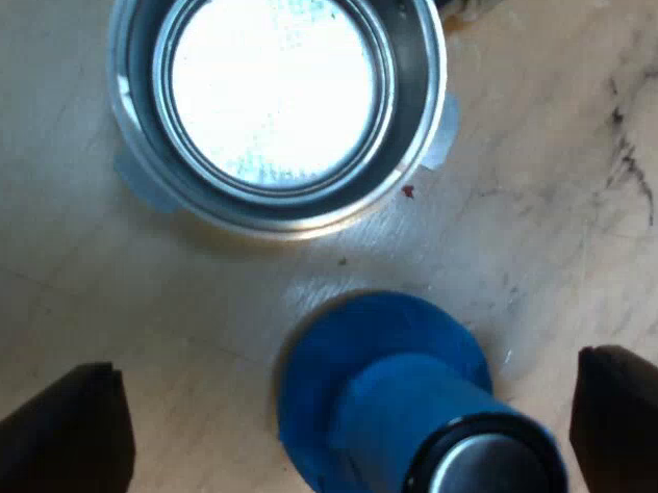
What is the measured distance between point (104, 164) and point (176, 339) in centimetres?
4.3

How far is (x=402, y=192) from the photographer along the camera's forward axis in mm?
156

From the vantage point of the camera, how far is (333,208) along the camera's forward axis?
0.398 feet

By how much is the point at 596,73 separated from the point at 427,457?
12.1 cm

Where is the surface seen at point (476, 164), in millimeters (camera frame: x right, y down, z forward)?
(37, -21, 159)

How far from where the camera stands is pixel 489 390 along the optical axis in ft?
0.489

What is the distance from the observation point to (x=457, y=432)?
0.281ft

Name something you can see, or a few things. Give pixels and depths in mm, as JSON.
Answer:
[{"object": "metal holder", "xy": [276, 100], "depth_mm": 130}, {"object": "wooden table", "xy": [536, 205], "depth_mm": 161}, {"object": "blue tamper", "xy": [411, 424], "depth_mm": 93}]

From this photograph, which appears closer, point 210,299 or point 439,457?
point 439,457

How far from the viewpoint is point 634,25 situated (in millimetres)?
166

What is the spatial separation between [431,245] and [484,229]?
1.4 centimetres

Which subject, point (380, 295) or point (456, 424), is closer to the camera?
point (456, 424)

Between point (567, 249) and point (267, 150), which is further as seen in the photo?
point (567, 249)

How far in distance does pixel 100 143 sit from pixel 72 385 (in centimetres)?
6.4

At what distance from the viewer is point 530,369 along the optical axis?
0.160m

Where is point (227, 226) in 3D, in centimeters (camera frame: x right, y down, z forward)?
(-1.8, -0.4, 11.3)

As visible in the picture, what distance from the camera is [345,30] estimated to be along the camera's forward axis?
127mm

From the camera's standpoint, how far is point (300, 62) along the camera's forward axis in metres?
0.130
